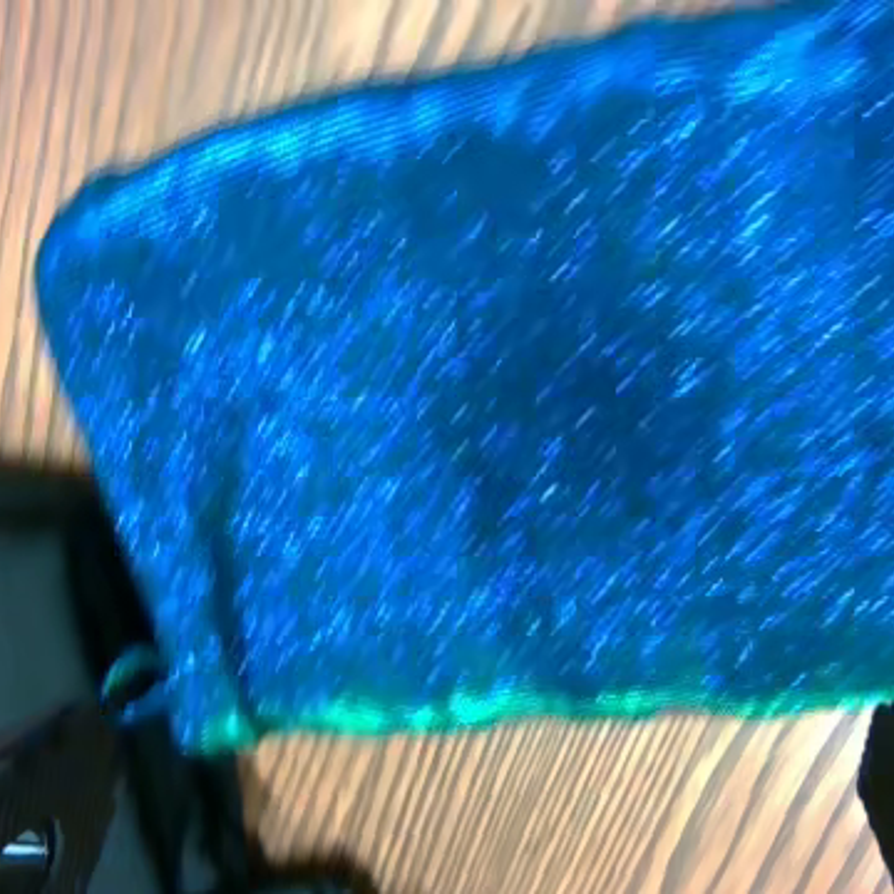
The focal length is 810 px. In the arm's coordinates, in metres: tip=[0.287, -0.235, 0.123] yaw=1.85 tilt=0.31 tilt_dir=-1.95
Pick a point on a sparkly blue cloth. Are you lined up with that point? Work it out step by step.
Sparkly blue cloth: at (622, 396)
Where the gripper would land: (603, 476)
Error right in the image ≈ 0.003 m
Error up in the image ≈ 0.021 m
Image right, in the arm's axes = (cos(yaw), sin(yaw)) = (cos(1.85), sin(1.85)) = (-0.276, 0.961)
Image up, in the arm's axes = (-sin(yaw), cos(yaw)) = (-0.961, -0.276)
Move = error right * image right + error up * image up = 0.003 * (-0.276, 0.961) + 0.021 * (-0.961, -0.276) = (-0.021, -0.003) m
Target = tip + move = (0.287, -0.235) + (-0.021, -0.003) = (0.266, -0.238) m
Length of the move = sqrt((-0.021)^2 + (-0.003)^2) = 0.021 m
Lined up (within 0.02 m)? 0.021 >= 0.02, so no
